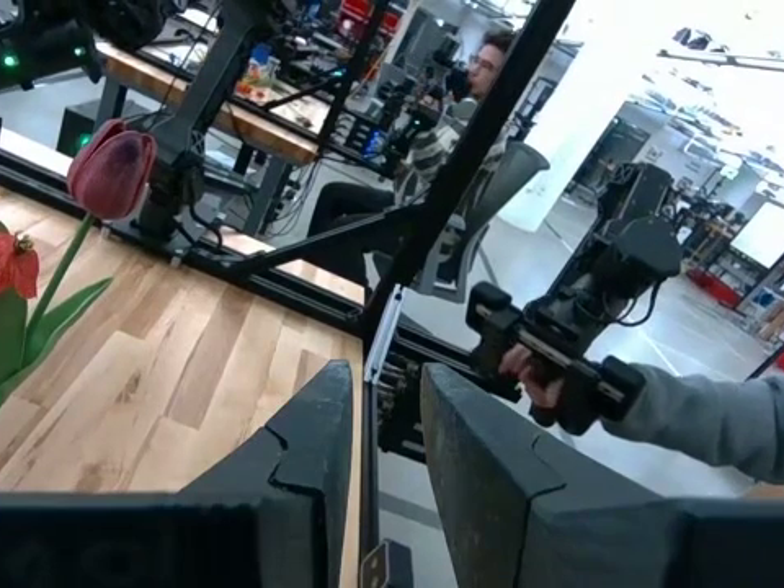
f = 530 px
Operator question: how far should I jog the arm left/right and up/down to center on the dark pink bud? Use a full sentence.

To face the dark pink bud head-on, the hand should translate 124 mm left and 27 mm up.

how much further does the gripper need to advance to be level with the dark pink bud
Use a full sentence.

The remaining forward travel before the fingers are even with the dark pink bud is 168 mm.

